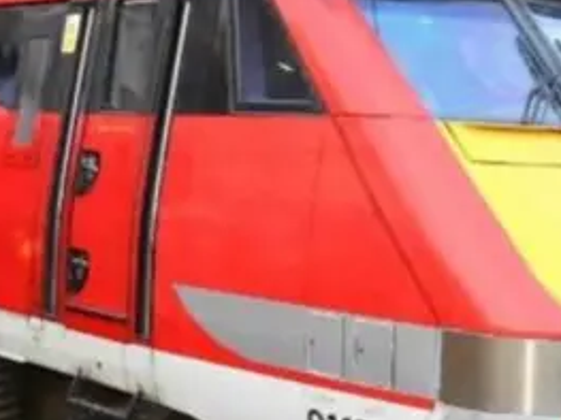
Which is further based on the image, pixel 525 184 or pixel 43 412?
pixel 43 412

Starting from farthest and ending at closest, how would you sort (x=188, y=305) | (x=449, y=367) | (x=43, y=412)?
(x=43, y=412) > (x=188, y=305) > (x=449, y=367)

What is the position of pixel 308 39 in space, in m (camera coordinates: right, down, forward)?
(0.09, -0.55, 5.19)

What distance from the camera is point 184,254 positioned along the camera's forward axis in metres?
5.40

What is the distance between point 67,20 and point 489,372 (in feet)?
8.66

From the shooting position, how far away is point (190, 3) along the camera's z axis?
18.6 feet

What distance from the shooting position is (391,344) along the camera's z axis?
464 centimetres

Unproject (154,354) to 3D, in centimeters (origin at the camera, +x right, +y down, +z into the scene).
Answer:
(-43, 50, 549)

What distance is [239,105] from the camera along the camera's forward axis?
17.6ft

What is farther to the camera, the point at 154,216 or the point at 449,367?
the point at 154,216

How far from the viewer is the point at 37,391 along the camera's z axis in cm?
692

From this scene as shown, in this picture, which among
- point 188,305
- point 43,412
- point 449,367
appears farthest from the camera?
point 43,412

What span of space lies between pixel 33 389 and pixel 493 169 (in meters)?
2.80

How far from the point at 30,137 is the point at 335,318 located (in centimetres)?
201

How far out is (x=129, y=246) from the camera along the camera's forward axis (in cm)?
566

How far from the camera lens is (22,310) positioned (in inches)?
245

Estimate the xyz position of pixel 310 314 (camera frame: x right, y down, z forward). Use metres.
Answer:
(0.09, 0.32, 4.90)

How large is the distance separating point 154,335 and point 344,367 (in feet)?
3.11

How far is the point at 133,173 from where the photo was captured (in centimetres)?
572

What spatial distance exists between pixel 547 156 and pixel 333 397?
1061 millimetres

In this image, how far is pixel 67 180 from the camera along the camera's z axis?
605cm

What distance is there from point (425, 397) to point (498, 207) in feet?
2.06
